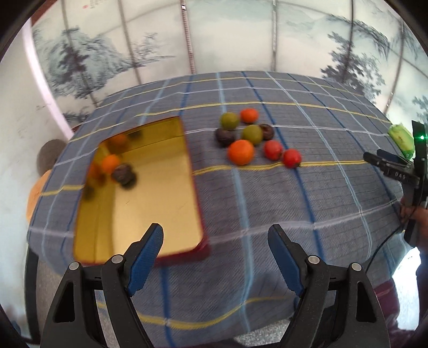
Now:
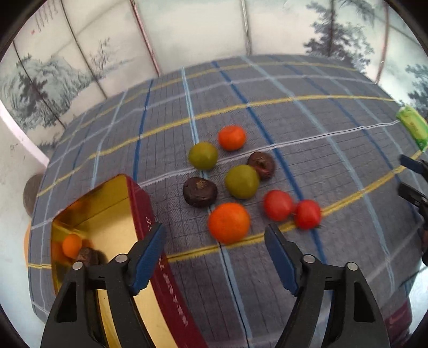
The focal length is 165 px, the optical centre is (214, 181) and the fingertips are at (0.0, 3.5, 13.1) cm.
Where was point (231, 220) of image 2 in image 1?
[243, 146]
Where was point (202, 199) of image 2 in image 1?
[225, 138]
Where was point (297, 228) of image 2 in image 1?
[284, 165]
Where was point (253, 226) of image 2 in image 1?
[255, 161]
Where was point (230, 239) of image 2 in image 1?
[241, 161]
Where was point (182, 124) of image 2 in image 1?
[215, 106]
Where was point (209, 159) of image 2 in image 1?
[233, 122]
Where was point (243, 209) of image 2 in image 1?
[251, 145]
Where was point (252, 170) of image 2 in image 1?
[259, 129]
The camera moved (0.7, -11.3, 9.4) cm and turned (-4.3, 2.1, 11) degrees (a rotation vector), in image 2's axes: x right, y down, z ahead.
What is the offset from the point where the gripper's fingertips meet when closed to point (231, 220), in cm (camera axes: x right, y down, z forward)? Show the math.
Match in image 1: (243, 146)
Lens distortion: small
With the camera's turn undone = (243, 146) rotated by (4.3, -2.1, -11) degrees = (229, 129)
Shift in y = 129 - 220 = -91 px
Pixels from centre = 129 - 181 = -52 px
Depth = (focal length * move down - pixels from centre * move ahead) / shift = (165 * (-11.3) - (-52) * 9.4) / (-91) = (-1864.5 - (-488.8)) / (-91) = -1375.7 / (-91) = 15.1 cm
Right of the camera = (x - centre x) * depth / focal length = (231 - 214) * 15.1 / 165 = 1.6 cm
Down from the camera = (y - centre y) * depth / focal length = (220 - 181) * 15.1 / 165 = 3.6 cm
From the fingertips = (right, down, depth) - fingertips = (1.6, 3.6, 15.1) - (0.0, 3.5, 13.1) = (1.6, 0.1, 2.0) cm
Between the fingers? no
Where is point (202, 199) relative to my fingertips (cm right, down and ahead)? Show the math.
Match in image 1: (225, 138)
Lens distortion: small
With the camera's turn undone = (225, 138) rotated by (4.3, -2.1, -11) degrees = (209, 124)
Shift in y = 124 - 199 = -75 px
Pixels from centre = 124 - 181 = -57 px
Depth = (focal length * move down - pixels from centre * move ahead) / shift = (165 * (-11.3) - (-57) * 9.4) / (-75) = (-1864.5 - (-535.8)) / (-75) = -1328.7 / (-75) = 17.7 cm
Right of the camera = (x - centre x) * depth / focal length = (202 - 214) * 17.7 / 165 = -1.3 cm
Down from the camera = (y - centre y) * depth / focal length = (199 - 181) * 17.7 / 165 = 1.9 cm
From the fingertips = (right, down, depth) - fingertips = (-1.3, 1.9, 17.7) - (0.0, 3.5, 13.1) = (-1.3, -1.6, 4.6) cm
Between the fingers? no
